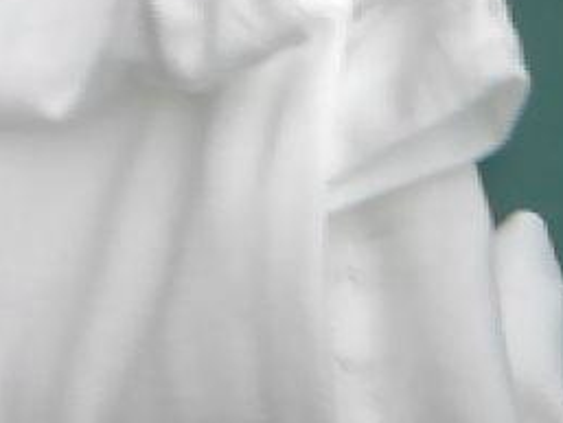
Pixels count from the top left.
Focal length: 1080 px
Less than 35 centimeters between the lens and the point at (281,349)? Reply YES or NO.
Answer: YES
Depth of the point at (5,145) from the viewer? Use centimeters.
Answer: 21.4
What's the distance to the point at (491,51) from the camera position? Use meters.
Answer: 0.171
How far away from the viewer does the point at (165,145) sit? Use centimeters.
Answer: 20.4
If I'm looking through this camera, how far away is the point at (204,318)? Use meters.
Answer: 0.185
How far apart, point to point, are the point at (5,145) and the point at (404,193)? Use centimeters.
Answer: 7.8
